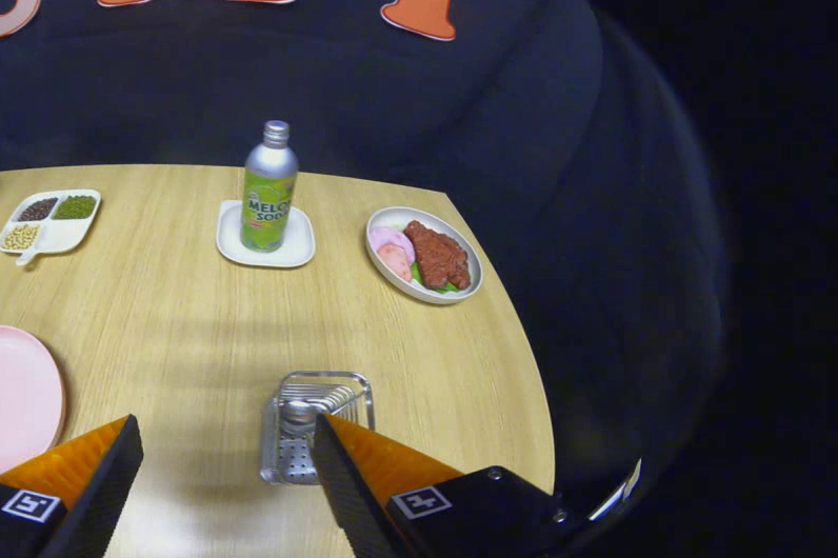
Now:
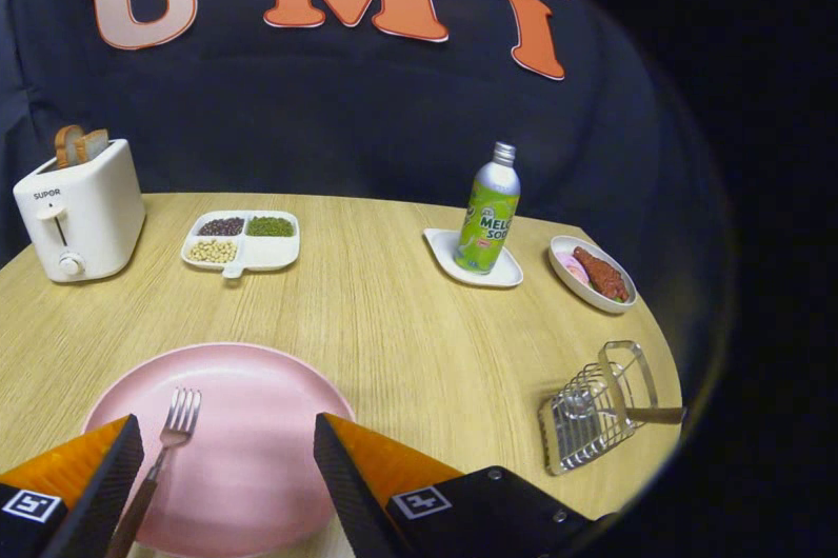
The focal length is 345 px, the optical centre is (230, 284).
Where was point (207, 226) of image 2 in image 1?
[27, 210]
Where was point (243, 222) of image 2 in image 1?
[56, 203]
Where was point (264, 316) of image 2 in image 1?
[44, 297]
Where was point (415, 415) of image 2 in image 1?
[130, 392]
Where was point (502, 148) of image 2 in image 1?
[272, 130]
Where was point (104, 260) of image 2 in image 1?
out of view
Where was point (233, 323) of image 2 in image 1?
[21, 304]
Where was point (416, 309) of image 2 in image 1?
[171, 290]
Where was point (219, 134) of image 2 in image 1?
[60, 109]
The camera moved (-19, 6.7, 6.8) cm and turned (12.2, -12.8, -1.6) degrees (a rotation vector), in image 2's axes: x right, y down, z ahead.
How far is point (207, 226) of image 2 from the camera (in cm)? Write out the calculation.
Same point in image 1: (27, 210)
Lens distortion: too large to triangulate
Depth ≈ 52.6 cm
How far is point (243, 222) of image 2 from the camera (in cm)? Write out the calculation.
Same point in image 1: (56, 203)
Lens distortion: too large to triangulate
Depth ≈ 52.9 cm
